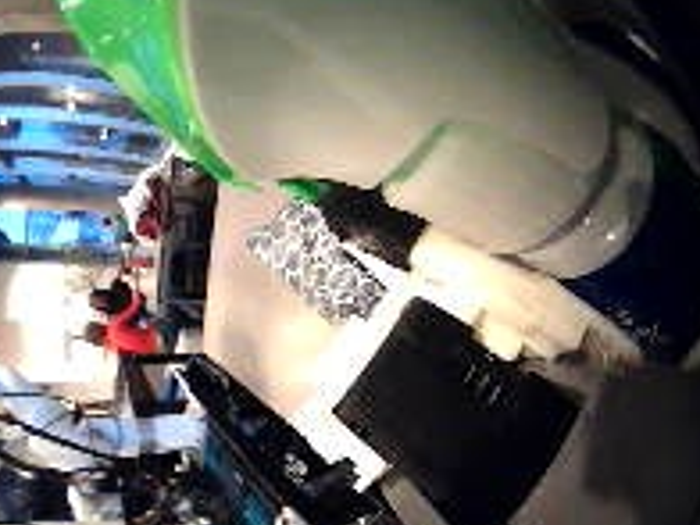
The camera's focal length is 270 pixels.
please estimate depth for point (241, 362)
A rough figure will do. Don't use digits.
Answer: fifty-four centimetres
How far is point (273, 401) away from point (176, 523)? A rough figure will do. Don't use digits.
Answer: fifty-three centimetres
Tell which is farther away: point (58, 141) or point (176, 523).
Answer: point (58, 141)
Tell me the distance between the camera and point (251, 469). A rough figure will do. Don't use digits.
Answer: thirty-seven centimetres
